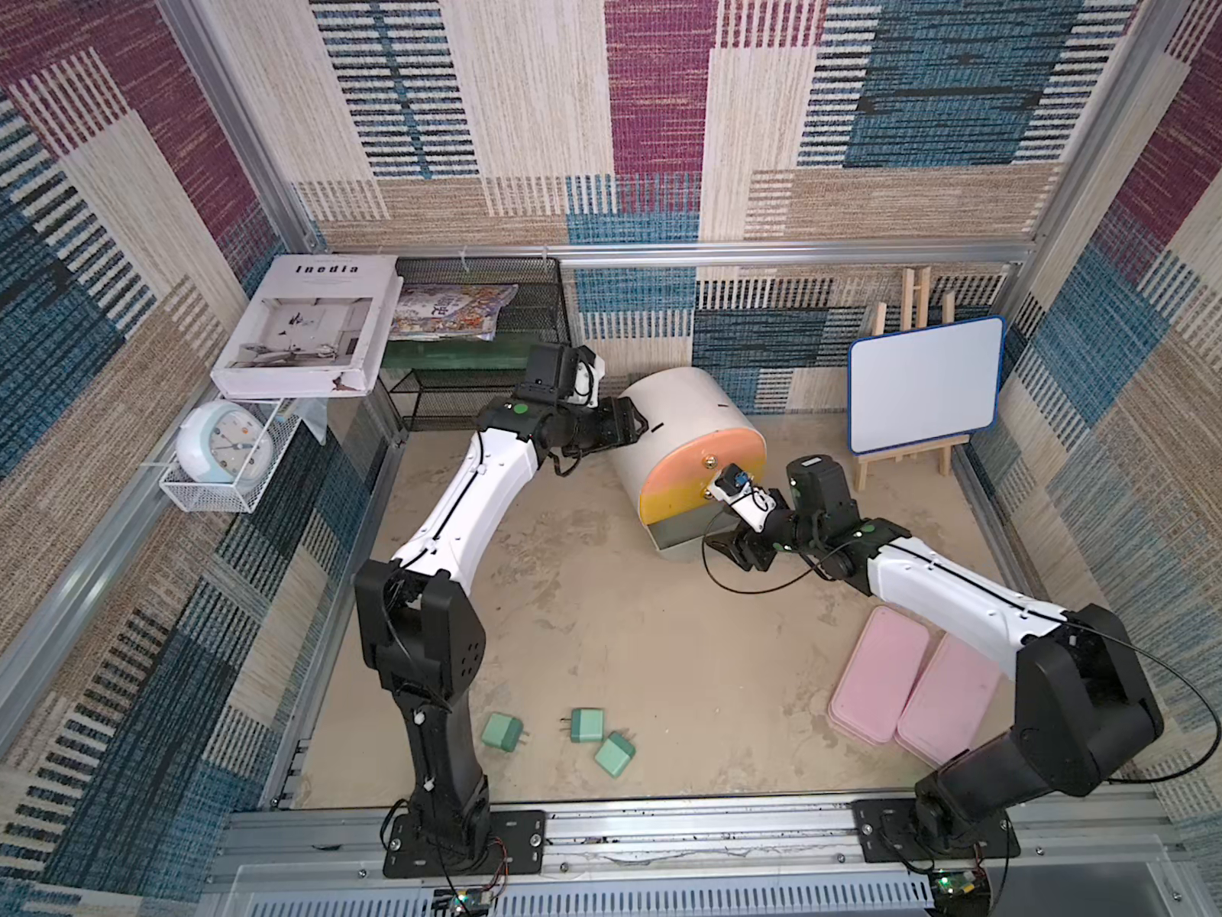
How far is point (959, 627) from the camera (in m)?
0.535
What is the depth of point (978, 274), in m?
1.021
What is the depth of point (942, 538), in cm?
104.1
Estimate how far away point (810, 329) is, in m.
1.116
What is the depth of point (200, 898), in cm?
71.8
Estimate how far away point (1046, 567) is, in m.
0.985
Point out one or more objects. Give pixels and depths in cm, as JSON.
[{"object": "green plug", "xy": [505, 732], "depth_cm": 82.0}, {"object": "white board on easel", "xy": [919, 386], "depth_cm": 101.9}, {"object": "black wire shelf", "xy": [433, 384], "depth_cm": 117.9}, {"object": "white alarm clock", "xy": [215, 442], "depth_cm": 65.7}, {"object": "colourful picture book", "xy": [430, 311], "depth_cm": 85.9}, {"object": "white Inedia box", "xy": [321, 327], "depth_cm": 76.2}]
